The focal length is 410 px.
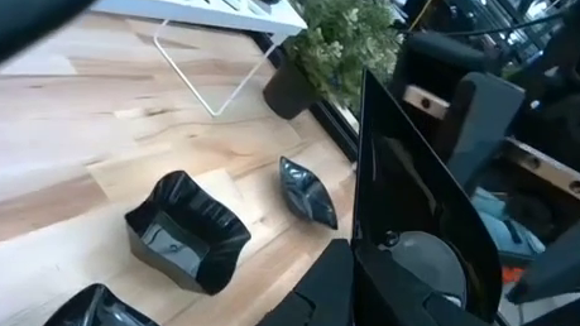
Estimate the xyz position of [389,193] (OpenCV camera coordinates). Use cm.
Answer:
(3.1, 1.0, 12.7)

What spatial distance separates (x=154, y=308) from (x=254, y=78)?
0.456m

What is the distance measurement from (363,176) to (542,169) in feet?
0.302

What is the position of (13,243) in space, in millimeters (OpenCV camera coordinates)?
(-176, 51, 266)

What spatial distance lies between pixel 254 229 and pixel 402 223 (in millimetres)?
322

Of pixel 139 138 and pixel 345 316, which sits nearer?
pixel 345 316

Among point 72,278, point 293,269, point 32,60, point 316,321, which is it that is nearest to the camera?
point 316,321

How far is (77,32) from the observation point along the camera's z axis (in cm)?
44.7

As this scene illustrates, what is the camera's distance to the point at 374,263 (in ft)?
0.283

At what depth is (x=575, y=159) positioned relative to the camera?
17.1cm

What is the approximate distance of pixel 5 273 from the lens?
0.252 meters

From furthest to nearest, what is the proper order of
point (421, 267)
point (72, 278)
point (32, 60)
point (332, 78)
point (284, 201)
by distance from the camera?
point (332, 78) → point (284, 201) → point (32, 60) → point (72, 278) → point (421, 267)

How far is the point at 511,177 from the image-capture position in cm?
17.8

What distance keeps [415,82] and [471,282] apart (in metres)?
0.111

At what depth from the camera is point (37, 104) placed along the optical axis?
0.351 m

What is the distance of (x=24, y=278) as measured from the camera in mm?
256

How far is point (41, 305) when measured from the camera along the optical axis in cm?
25.2

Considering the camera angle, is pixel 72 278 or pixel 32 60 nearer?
pixel 72 278

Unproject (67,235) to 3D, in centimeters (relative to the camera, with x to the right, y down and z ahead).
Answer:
(-15.6, 5.1, 29.3)

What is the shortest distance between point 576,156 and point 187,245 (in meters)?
0.283

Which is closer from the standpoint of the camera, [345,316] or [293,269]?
[345,316]

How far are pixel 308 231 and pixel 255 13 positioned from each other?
25.8 centimetres

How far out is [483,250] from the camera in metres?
0.129
